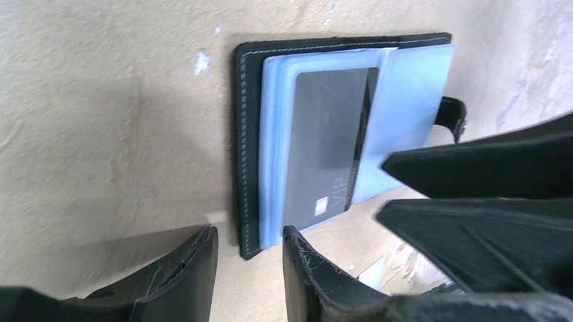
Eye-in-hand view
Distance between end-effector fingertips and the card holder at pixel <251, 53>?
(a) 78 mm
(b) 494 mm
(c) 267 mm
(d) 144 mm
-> (a)
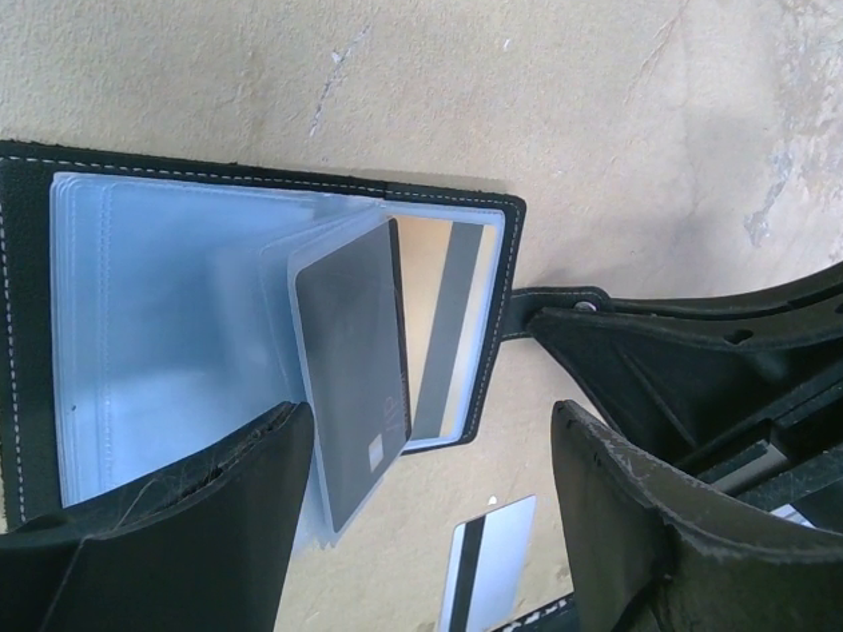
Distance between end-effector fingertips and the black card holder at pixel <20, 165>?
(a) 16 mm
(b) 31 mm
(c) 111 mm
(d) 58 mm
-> (c)
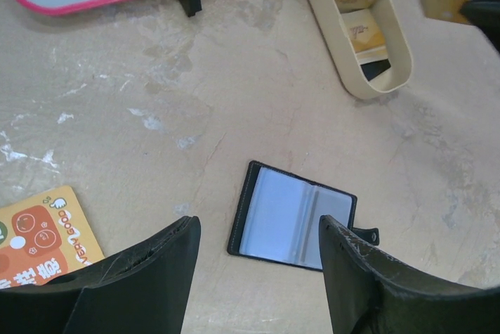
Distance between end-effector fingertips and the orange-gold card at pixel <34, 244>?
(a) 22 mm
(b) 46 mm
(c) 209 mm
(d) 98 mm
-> (c)
